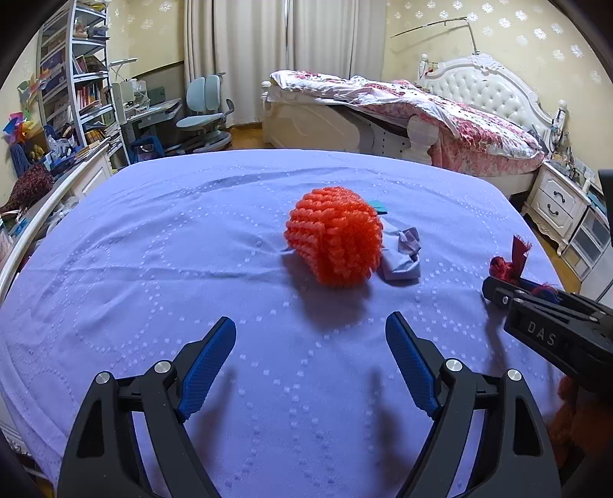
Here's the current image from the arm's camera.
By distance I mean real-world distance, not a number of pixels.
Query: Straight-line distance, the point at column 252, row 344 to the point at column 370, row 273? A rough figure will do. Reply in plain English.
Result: It comes to 9 cm.
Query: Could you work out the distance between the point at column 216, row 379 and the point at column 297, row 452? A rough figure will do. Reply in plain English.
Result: About 6 cm.
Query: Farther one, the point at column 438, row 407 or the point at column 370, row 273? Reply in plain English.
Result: The point at column 370, row 273 is the farther one.
